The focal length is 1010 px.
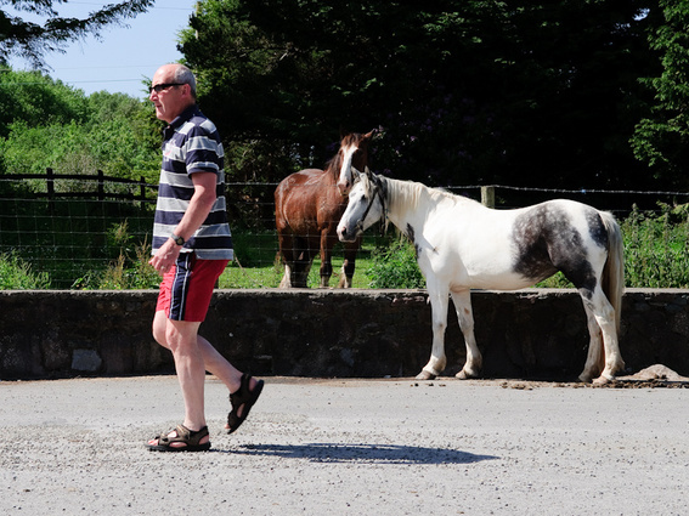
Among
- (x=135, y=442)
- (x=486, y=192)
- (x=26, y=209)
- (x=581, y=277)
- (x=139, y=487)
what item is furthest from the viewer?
(x=26, y=209)

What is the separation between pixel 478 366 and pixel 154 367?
2902 mm

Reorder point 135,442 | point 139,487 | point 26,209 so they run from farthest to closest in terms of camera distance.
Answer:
1. point 26,209
2. point 135,442
3. point 139,487

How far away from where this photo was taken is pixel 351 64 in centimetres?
2838

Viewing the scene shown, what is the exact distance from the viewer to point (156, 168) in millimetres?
40062

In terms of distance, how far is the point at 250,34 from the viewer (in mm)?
31847

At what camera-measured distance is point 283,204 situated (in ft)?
43.0

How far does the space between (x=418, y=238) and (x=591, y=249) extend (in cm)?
156

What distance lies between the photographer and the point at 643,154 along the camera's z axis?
2663 cm

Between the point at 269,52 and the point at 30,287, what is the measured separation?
22292 mm

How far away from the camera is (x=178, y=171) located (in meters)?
5.77

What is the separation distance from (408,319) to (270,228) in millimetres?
20123

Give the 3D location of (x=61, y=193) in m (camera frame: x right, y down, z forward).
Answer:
(-7.55, -1.72, 26.87)

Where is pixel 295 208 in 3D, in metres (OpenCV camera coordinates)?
(-0.61, -0.63, 12.66)

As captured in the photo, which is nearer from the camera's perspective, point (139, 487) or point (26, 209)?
point (139, 487)

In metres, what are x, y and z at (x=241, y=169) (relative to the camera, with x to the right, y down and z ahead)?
(-3.49, -3.00, 34.11)

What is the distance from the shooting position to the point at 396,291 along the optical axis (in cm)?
926

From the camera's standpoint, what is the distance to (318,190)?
1233 cm

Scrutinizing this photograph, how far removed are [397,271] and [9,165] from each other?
44847 millimetres

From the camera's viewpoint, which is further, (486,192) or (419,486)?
(486,192)

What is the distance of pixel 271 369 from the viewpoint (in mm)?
9208

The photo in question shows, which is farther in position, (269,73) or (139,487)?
(269,73)

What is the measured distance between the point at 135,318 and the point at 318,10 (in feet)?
66.3
